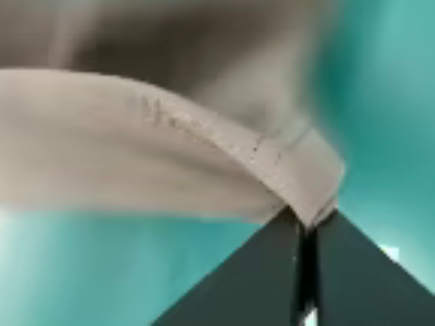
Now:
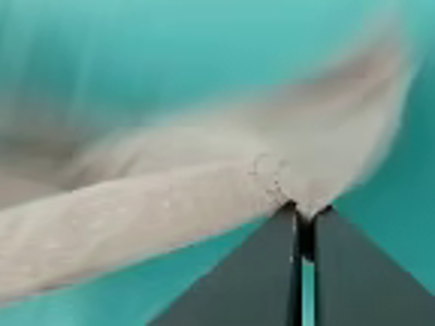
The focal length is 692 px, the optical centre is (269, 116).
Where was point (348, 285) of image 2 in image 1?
on the gripper
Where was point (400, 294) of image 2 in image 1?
on the gripper
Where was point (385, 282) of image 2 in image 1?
on the gripper
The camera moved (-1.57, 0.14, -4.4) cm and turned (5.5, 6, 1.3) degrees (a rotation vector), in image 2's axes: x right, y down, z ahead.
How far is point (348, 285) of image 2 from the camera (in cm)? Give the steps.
In image 1: it moves with the camera, so can't triangulate
Estimated depth ≈ 12.1 cm
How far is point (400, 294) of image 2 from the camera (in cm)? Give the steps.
In image 1: it moves with the camera, so can't triangulate
Estimated depth ≈ 11.8 cm
